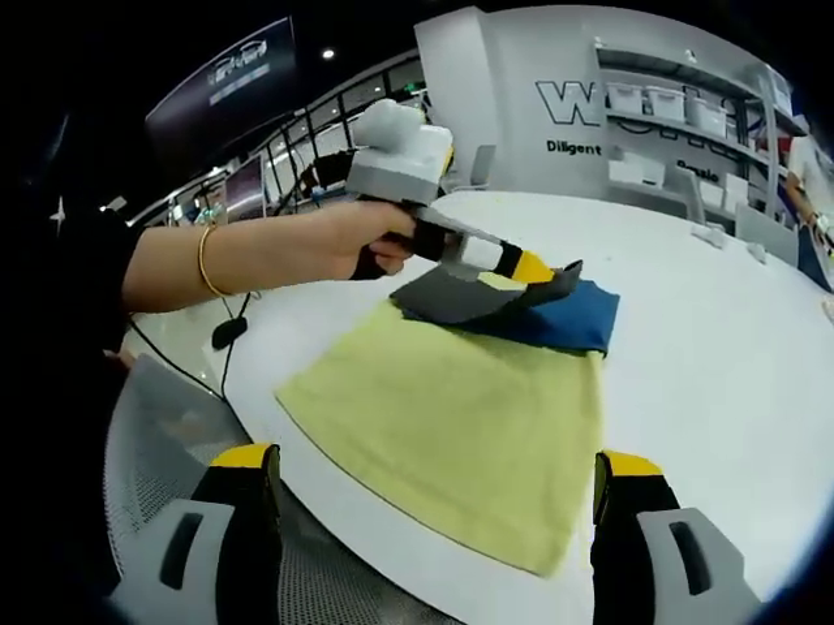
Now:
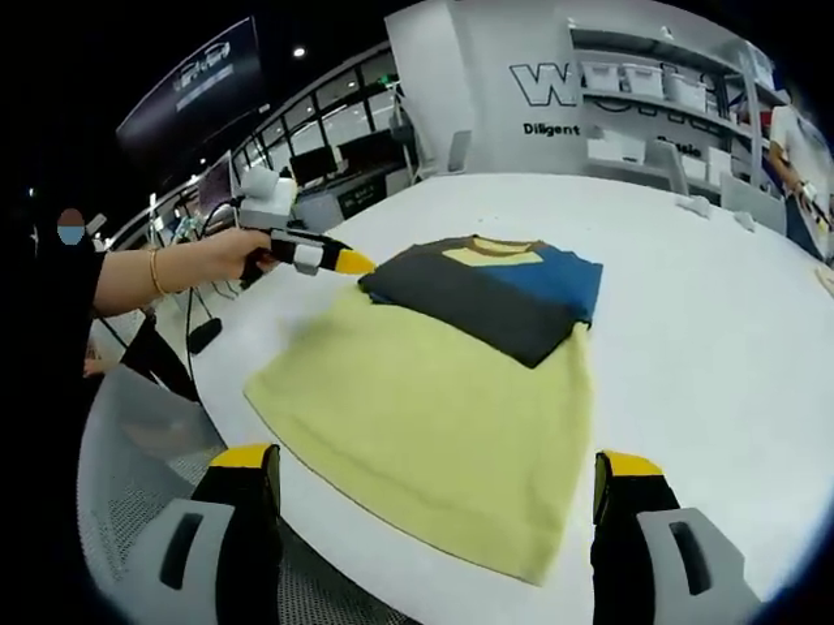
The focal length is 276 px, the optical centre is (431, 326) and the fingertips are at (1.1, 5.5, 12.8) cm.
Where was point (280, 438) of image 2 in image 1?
[311, 437]
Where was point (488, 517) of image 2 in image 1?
[505, 518]
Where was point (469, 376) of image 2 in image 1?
[493, 393]
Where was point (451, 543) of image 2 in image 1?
[466, 536]
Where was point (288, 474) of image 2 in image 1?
[318, 472]
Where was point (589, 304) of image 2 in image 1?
[605, 333]
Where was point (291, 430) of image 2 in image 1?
[321, 431]
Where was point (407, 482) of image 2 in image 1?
[431, 483]
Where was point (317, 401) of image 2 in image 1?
[348, 406]
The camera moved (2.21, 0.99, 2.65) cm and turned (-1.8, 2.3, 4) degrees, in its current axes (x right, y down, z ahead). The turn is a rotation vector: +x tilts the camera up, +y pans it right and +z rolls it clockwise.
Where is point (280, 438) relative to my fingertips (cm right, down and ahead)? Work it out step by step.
Match in image 1: (311, 437)
Lens distortion: too large to triangulate
Depth: about 23.1 cm
Right of the camera: about -15.2 cm
Down from the camera: about 11.3 cm
From the fingertips = (right, down, depth) - fingertips = (-15.2, 11.3, 23.1) - (1.1, 5.5, 12.8) = (-16.3, 5.8, 10.3) cm
If I closed now, would that point be between the fingertips? no
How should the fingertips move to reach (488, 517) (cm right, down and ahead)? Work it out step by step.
Match in image 1: (505, 518)
Lens distortion: too large to triangulate
Depth: about 15.0 cm
Right of the camera: about 3.8 cm
Down from the camera: about 12.9 cm
From the fingertips = (right, down, depth) - fingertips = (3.8, 12.9, 15.0) - (1.1, 5.5, 12.8) = (2.7, 7.4, 2.2) cm
If I closed now, would that point be between the fingertips? no
